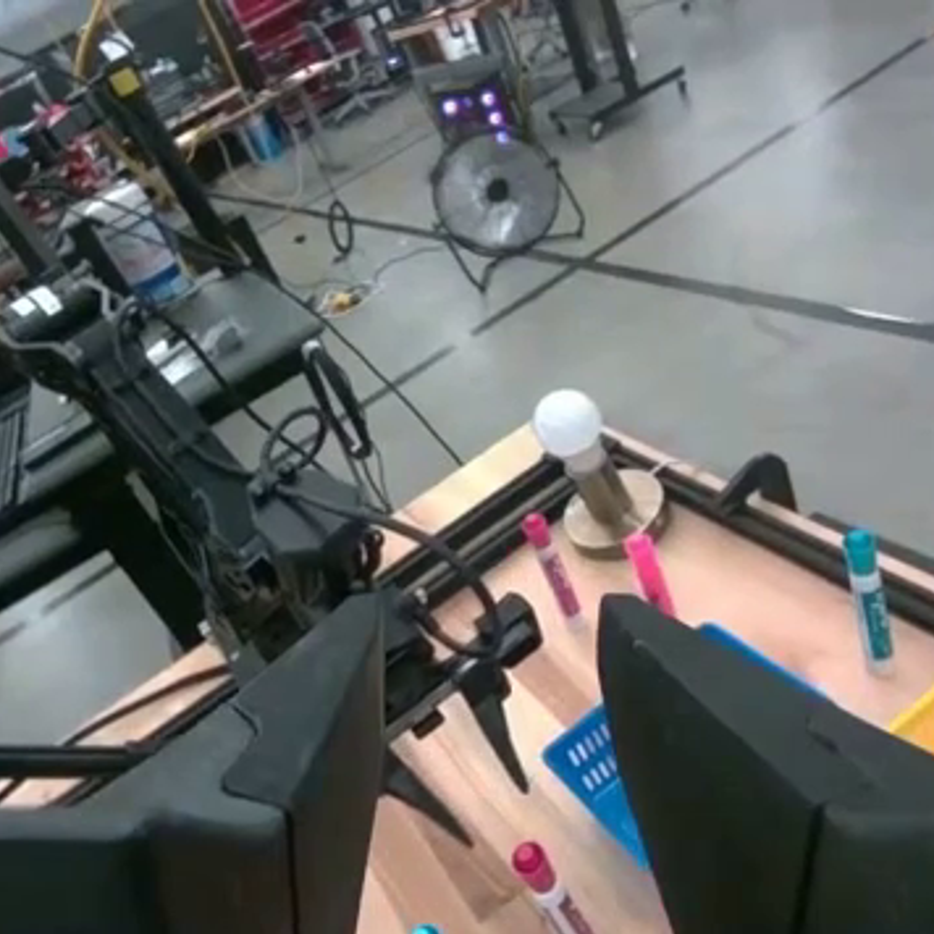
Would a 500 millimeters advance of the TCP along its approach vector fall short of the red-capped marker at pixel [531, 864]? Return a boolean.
False

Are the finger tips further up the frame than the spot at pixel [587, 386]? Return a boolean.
False

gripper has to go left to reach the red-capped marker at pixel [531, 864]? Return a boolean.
False

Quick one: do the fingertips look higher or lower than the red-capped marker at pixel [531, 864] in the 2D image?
Higher

